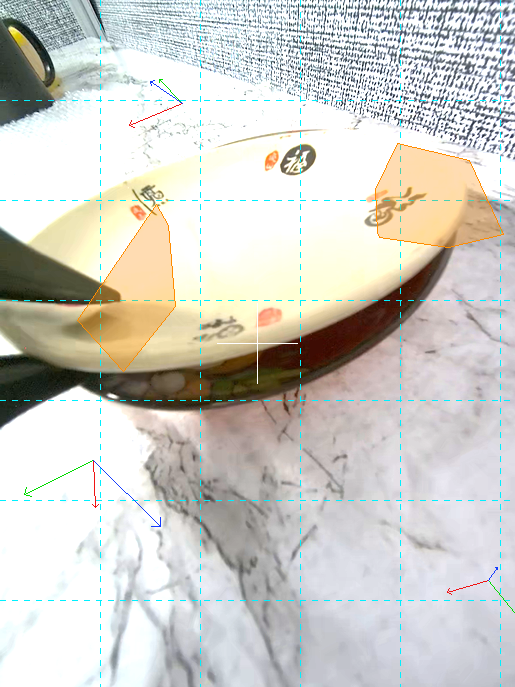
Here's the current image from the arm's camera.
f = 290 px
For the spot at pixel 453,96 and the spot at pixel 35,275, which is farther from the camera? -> spot at pixel 453,96
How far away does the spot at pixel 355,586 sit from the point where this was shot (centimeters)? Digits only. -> 7.5
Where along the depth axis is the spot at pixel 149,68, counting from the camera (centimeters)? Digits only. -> 39.1
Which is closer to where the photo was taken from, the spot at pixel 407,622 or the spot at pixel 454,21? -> spot at pixel 407,622
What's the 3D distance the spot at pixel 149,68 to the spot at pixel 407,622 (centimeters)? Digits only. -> 58.2
